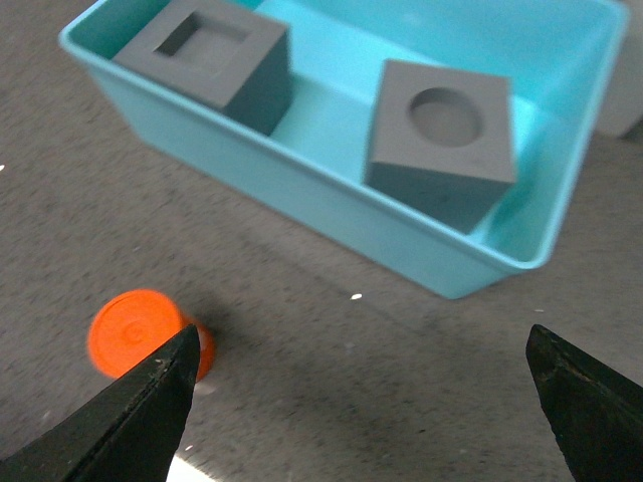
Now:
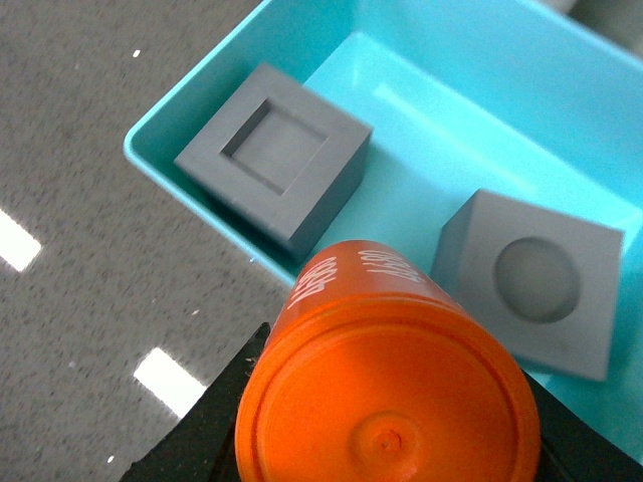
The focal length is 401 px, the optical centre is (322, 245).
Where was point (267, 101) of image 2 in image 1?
[195, 15]
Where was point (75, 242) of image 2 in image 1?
[14, 183]
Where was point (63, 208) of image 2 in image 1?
out of view
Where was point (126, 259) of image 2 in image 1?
[69, 192]
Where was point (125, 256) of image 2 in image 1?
[68, 189]
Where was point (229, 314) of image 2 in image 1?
[179, 225]
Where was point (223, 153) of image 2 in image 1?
[158, 51]
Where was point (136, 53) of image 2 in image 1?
hidden
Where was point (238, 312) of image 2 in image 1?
[187, 223]
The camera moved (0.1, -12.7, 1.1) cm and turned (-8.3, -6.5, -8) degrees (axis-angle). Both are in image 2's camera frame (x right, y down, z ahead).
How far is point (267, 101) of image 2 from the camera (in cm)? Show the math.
Same point in image 1: (195, 15)
Lens distortion: small
With the camera's turn undone = (195, 15) rotated by (8.3, 6.5, 8) degrees = (273, -76)
Disparity in y = -76 - 101 = -177 px
Pixels from centre = -76 - 245 = -321 px
Depth = (focal length * move down - pixels from centre * move ahead) / disparity = (401 * (-12.7) - (-321) * 1.1) / (-177) = (-5092.7 - (-353.1)) / (-177) = -4739.6 / (-177) = 26.8 cm
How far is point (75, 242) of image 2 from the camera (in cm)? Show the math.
Same point in image 1: (14, 183)
Lens distortion: small
With the camera's turn undone = (14, 183) rotated by (8.3, 6.5, 8) degrees = (85, 91)
Disparity in y = 91 - 242 = -151 px
Pixels from centre = 91 - 245 = -154 px
Depth = (focal length * move down - pixels from centre * move ahead) / disparity = (401 * (-12.7) - (-154) * 1.1) / (-151) = (-5092.7 - (-169.4)) / (-151) = -4923.3 / (-151) = 32.6 cm
